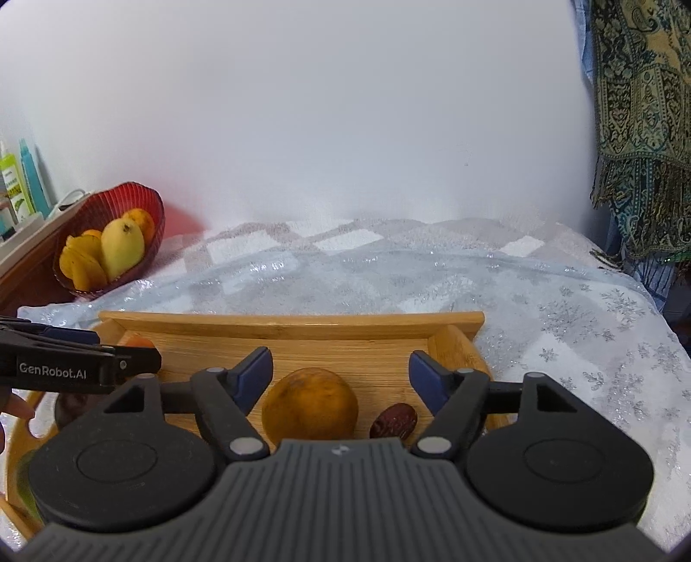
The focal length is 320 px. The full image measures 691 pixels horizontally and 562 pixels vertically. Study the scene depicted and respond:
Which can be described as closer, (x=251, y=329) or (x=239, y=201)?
(x=251, y=329)

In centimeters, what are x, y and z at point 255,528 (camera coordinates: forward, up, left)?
(3.5, -3.7, 1.3)

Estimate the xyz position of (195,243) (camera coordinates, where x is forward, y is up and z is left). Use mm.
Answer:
(485, 54, 241)

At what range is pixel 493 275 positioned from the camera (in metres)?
0.312

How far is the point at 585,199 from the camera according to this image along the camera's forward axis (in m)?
0.440

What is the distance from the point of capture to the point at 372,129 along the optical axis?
17.15 inches

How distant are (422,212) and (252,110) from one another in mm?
315

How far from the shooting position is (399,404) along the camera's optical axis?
0.565ft

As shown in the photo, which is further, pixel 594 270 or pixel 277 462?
pixel 594 270

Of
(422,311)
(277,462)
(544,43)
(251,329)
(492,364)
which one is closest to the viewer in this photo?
(277,462)

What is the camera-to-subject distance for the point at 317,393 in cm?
15.1

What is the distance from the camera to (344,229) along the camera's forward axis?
473 millimetres

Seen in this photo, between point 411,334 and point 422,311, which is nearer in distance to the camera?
point 411,334

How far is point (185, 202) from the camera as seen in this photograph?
1.739 ft

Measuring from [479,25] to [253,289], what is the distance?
18.42 inches

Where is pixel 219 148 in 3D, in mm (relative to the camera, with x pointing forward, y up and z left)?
(470, 208, 203)

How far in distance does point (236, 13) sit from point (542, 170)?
0.537m

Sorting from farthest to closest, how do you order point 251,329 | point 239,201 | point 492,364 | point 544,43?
point 239,201, point 544,43, point 251,329, point 492,364

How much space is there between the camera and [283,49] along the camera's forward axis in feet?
1.224

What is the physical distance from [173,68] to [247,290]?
0.394m

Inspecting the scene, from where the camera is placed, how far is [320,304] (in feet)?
0.990

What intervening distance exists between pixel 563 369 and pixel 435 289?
14.4cm

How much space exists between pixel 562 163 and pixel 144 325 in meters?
0.622
